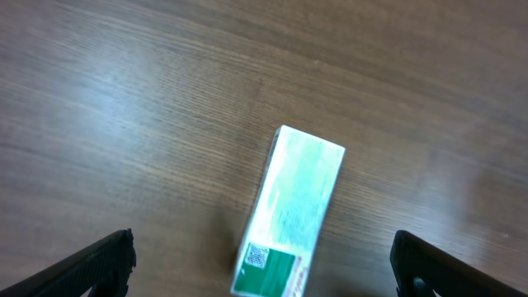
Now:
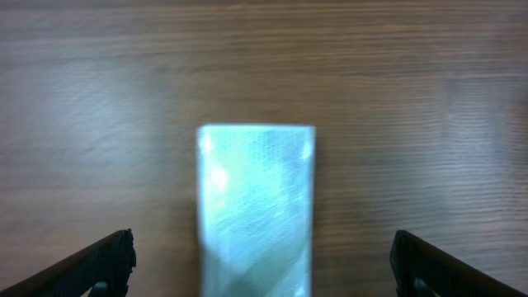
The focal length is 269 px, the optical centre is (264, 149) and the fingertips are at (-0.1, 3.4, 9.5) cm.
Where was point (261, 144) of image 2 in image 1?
[314, 149]
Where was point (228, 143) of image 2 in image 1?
[295, 142]
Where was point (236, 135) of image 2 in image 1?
[301, 138]
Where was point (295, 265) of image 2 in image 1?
[310, 238]
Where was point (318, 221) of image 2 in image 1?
[327, 213]
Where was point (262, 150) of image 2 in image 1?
[313, 153]
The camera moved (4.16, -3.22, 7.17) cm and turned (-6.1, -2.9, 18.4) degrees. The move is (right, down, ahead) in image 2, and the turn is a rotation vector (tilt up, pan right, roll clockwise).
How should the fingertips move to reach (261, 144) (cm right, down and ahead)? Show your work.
Same point in image 1: (314, 149)
Lens distortion: small
Corrected for the turn = (314, 149) rotated by (6.1, 2.9, -18.4) degrees = (321, 102)
Shift in x = 321 - 261 = 60 px
Pixels from centre = 321 - 264 = 57 px
Depth = (focal length * move right - pixels from centre * move ahead) / shift = (269 * 4.16 - 57 * 7.17) / 60 = (1119.04 - 408.69) / 60 = 710.35 / 60 = 11.8 cm
Right of the camera = (x - centre x) * depth / focal length = (261 - 264) * 11.8 / 269 = -0.1 cm
Down from the camera = (y - centre y) * depth / focal length = (144 - 149) * 11.8 / 269 = -0.2 cm
Offset = (right, down, depth) - fingertips = (-0.1, -0.2, 11.8) - (-0.1, 3.4, 9.5) = (0.0, -3.6, 2.3) cm
If I closed now, would that point be between the fingertips? no
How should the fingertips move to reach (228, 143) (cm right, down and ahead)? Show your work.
Same point in image 1: (295, 142)
Lens distortion: small
Corrected for the turn = (295, 142) rotated by (6.1, 2.9, -18.4) degrees = (301, 102)
Shift in x = 301 - 228 = 73 px
Pixels from centre = 301 - 264 = 37 px
Depth = (focal length * move right - pixels from centre * move ahead) / shift = (269 * 4.16 - 37 * 7.17) / 73 = (1119.04 - 265.29) / 73 = 853.75 / 73 = 11.7 cm
Right of the camera = (x - centre x) * depth / focal length = (228 - 264) * 11.7 / 269 = -1.6 cm
Down from the camera = (y - centre y) * depth / focal length = (143 - 149) * 11.7 / 269 = -0.3 cm
Offset = (right, down, depth) - fingertips = (-1.6, -0.3, 11.7) - (-0.1, 3.4, 9.5) = (-1.5, -3.7, 2.2) cm
If I closed now, would that point be between the fingertips? no
